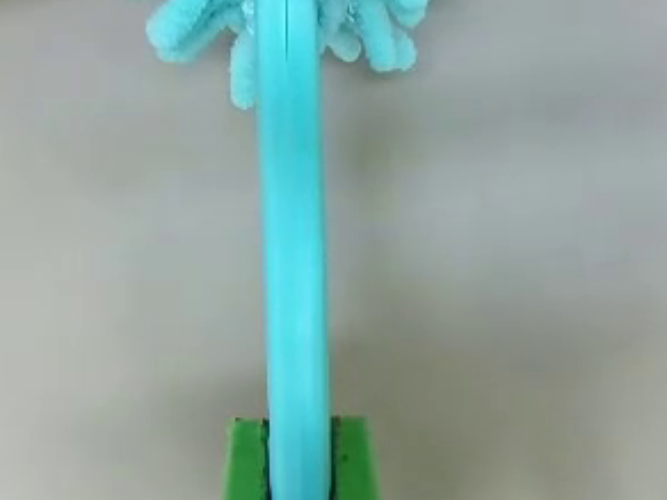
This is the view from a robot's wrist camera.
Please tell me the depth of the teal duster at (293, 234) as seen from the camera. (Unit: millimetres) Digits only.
122
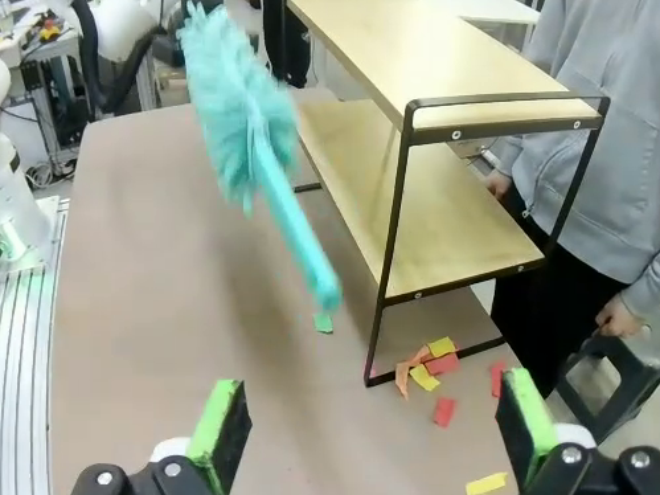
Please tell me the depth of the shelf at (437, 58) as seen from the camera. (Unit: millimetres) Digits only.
405
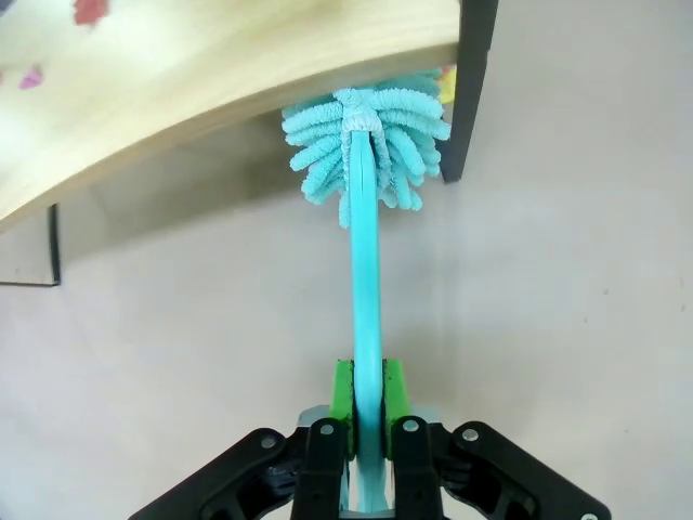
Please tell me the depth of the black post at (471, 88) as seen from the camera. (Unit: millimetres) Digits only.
132
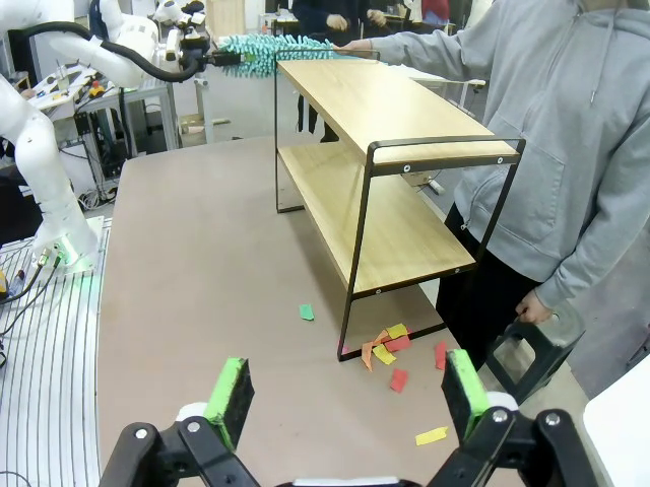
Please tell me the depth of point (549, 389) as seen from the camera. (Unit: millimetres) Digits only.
1203
